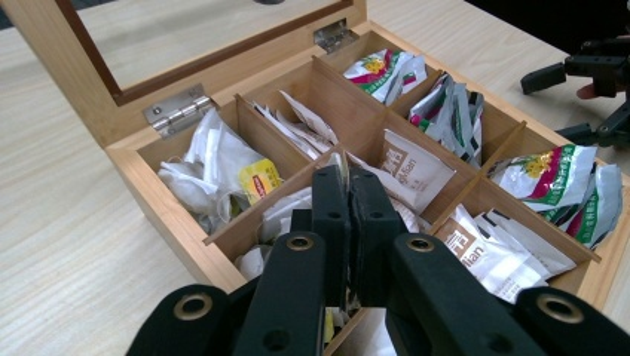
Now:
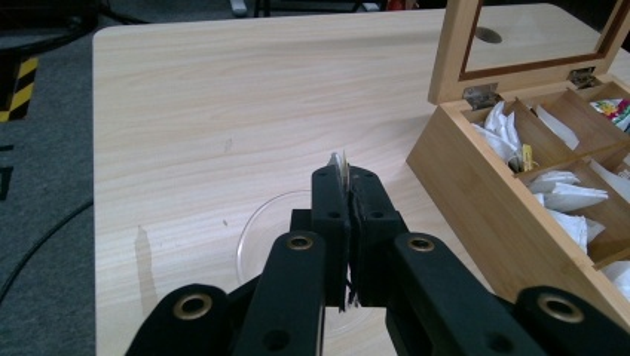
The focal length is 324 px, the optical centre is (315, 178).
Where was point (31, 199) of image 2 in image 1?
out of view
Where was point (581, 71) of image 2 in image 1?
[330, 28]
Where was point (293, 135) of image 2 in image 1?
out of view
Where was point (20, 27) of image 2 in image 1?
out of view
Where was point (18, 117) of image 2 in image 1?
out of view
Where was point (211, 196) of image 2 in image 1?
out of view
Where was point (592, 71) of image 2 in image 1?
[344, 24]
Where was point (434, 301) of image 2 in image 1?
on the gripper
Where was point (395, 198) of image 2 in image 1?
[126, 282]
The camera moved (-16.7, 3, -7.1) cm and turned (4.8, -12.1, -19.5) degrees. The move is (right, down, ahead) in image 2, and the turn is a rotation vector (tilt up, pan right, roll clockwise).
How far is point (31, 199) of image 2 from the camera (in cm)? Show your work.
In image 1: out of view, so can't triangulate
Estimated depth ≈ 89.7 cm
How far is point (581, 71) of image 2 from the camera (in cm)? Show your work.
In image 1: (330, 28)
Lens distortion: small
Corrected for the turn = (330, 28) rotated by (-4.8, 12.1, 19.5) degrees = (444, 78)
Shift in x = 444 − 581 = -137 px
Pixels from centre = 444 − 315 = 129 px
Depth = (focal length × move right − pixels from centre × move ahead) / shift = (324 × (-16.7) − 129 × (-7.1)) / (-137) = (-5410.8 − (-915.9)) / (-137) = -4494.9 / (-137) = 32.8 cm
